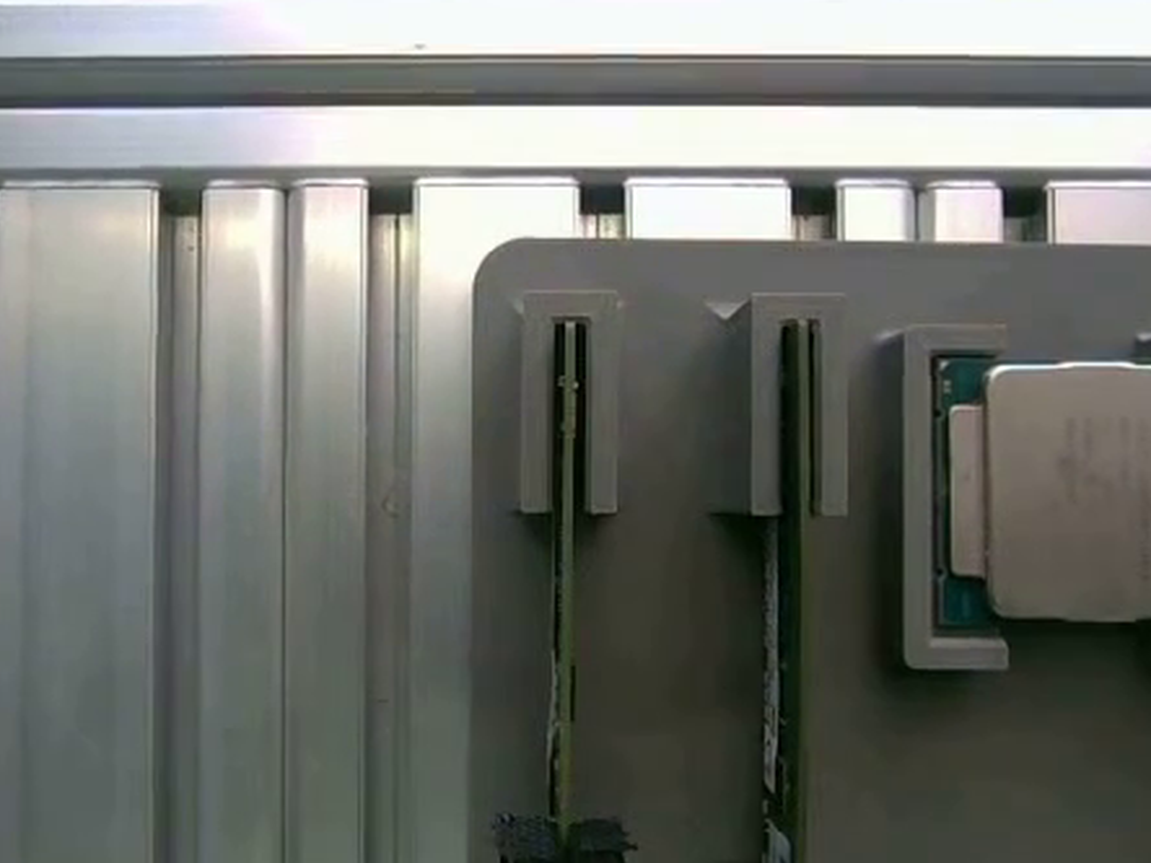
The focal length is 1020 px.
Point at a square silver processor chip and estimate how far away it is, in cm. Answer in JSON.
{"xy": [1097, 447], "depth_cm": 16.9}
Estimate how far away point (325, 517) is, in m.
0.191
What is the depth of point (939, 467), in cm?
17.2
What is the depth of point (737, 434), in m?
0.172
